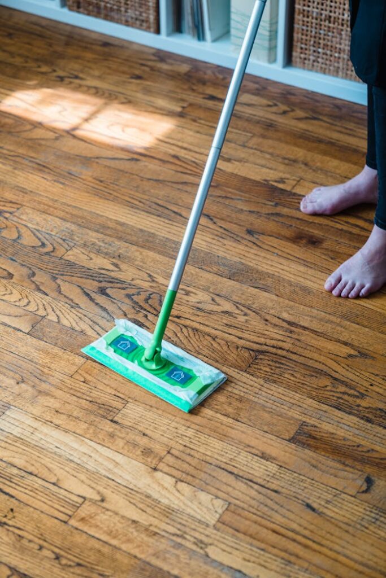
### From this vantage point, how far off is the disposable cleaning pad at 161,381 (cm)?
229.1

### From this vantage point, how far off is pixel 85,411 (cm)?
226.0

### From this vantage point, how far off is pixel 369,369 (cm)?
235.9

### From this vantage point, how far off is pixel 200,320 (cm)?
245.7

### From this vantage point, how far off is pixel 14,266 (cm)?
258.5

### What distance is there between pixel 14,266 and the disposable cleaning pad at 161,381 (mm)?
488

